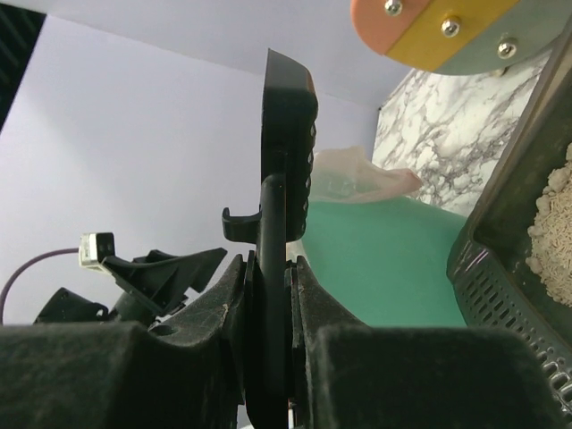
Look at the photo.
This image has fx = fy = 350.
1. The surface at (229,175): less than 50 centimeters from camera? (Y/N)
N
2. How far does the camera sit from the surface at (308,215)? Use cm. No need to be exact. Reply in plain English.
The z-distance from the camera to the surface at (308,215) is 38 centimeters.
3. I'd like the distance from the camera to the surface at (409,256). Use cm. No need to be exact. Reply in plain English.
The z-distance from the camera to the surface at (409,256) is 40 centimeters.
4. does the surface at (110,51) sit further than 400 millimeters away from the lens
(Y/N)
Y
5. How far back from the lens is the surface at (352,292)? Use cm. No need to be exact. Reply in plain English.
From where the picture was taken, the surface at (352,292) is about 38 centimeters away.
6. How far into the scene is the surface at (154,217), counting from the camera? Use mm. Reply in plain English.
The surface at (154,217) is at a depth of 857 millimeters.
